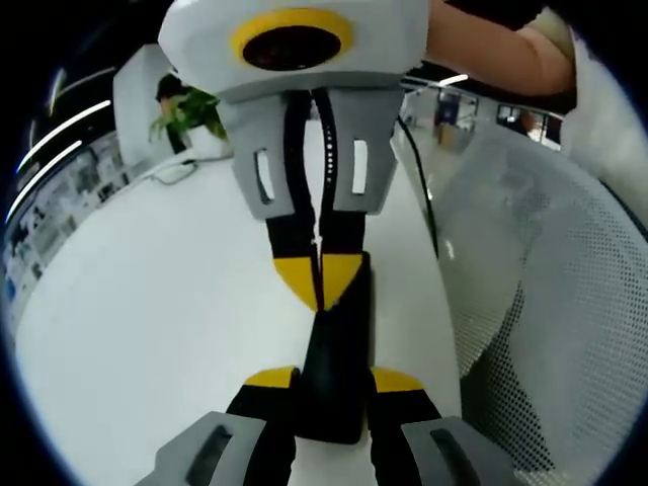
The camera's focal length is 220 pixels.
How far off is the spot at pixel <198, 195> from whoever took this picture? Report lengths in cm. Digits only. 34.1
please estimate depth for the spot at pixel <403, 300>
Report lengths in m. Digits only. 0.168
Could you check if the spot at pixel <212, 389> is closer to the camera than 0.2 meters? yes
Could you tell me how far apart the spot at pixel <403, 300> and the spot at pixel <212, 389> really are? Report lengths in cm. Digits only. 16.2
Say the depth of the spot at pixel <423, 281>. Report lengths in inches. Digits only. 7.2
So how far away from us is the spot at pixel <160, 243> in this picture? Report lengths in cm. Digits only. 23.2
